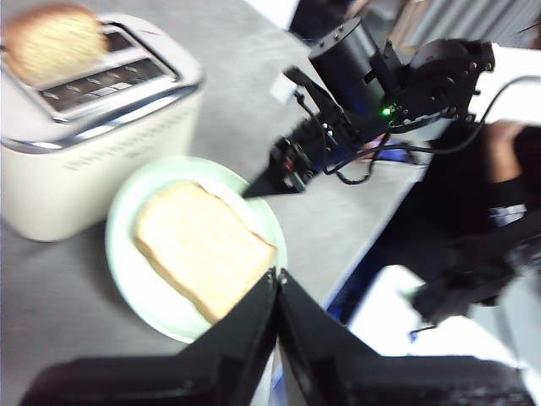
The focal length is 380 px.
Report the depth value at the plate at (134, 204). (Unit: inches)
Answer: 17.4
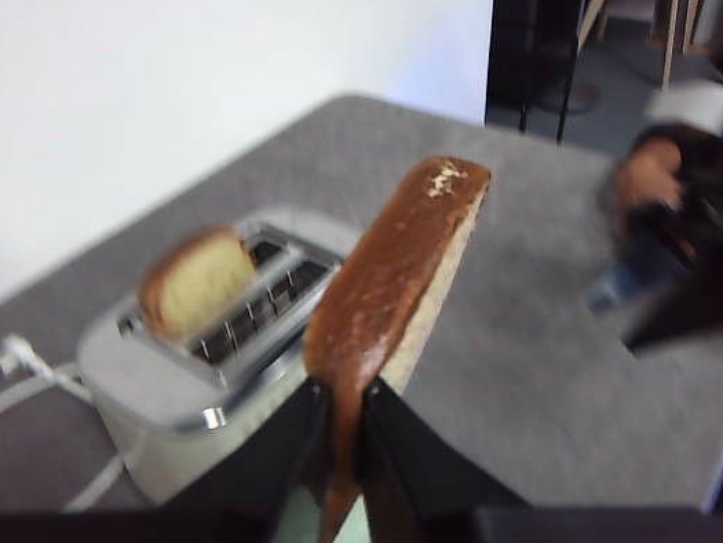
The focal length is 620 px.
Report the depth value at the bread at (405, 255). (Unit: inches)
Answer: 5.3
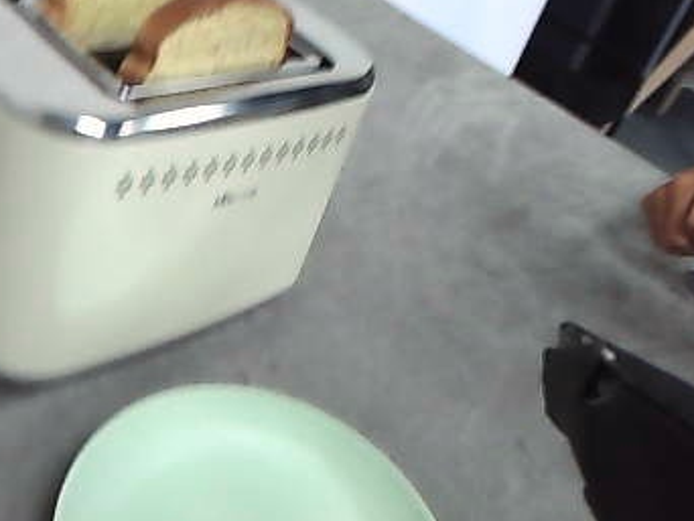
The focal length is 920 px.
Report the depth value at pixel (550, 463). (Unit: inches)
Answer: 24.2
